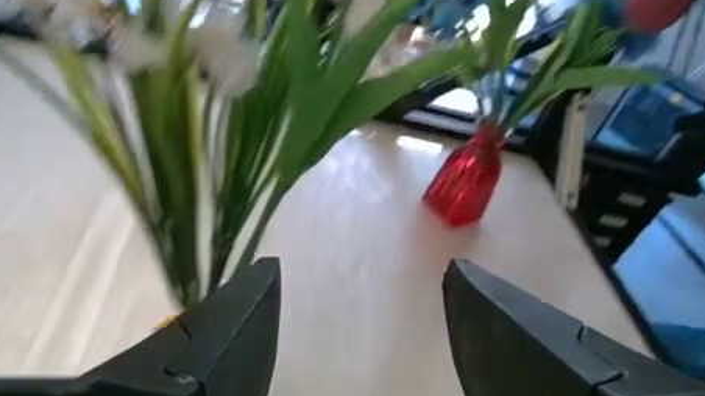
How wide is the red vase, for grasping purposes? 2.4 in
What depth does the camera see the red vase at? 21.4 in
